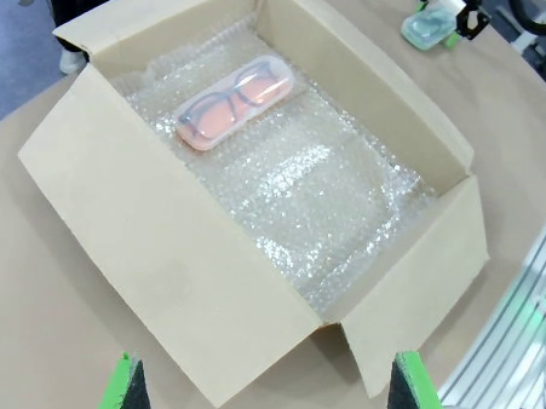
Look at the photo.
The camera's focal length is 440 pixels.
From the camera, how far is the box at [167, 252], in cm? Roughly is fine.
38 cm
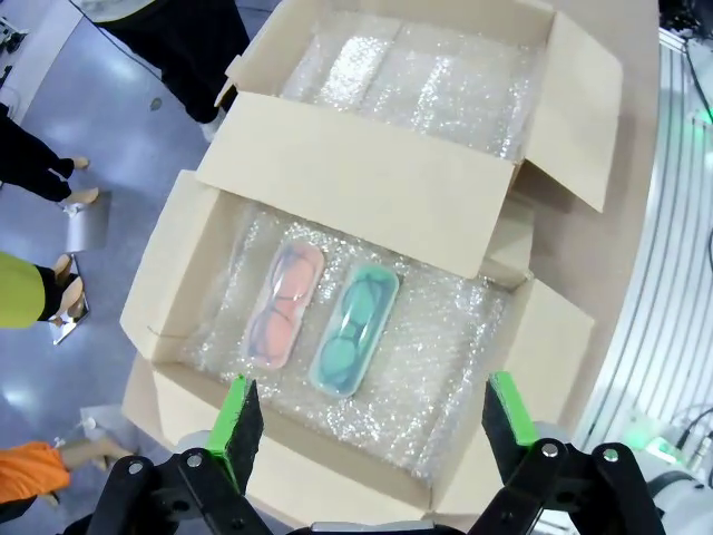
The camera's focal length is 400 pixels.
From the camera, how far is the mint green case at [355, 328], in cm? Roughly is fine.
46 cm
